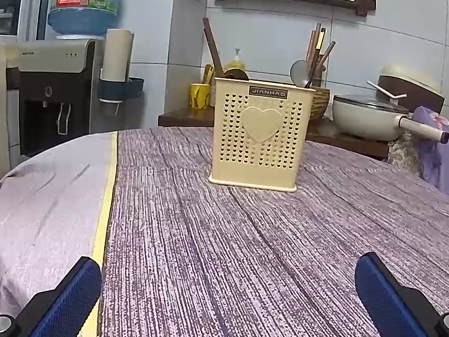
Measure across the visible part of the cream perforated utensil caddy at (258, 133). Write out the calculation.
True size ≈ 13.1 cm
Edge pixels: (214, 129), (304, 139)
Apparent size = √((304 - 214)² + (139 - 129)²) = 91 px
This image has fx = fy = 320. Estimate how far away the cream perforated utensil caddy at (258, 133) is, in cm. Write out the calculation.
Distance = focal length · true size / apparent size = 320 · 13.1 / 91 = 46.1 cm
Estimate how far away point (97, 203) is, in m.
0.358
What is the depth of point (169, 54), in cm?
108.7
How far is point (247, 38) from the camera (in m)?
1.381
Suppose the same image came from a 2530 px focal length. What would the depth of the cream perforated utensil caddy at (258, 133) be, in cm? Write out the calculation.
Distance = focal length · true size / apparent size = 2530 · 13.1 / 91 = 364.2 cm
